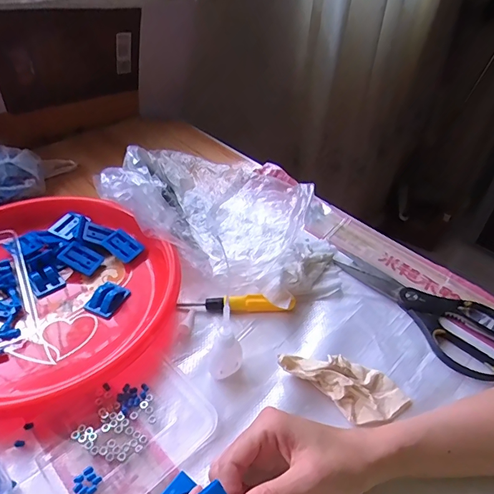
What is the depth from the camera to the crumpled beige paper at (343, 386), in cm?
40.1
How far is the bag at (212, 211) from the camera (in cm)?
52.5
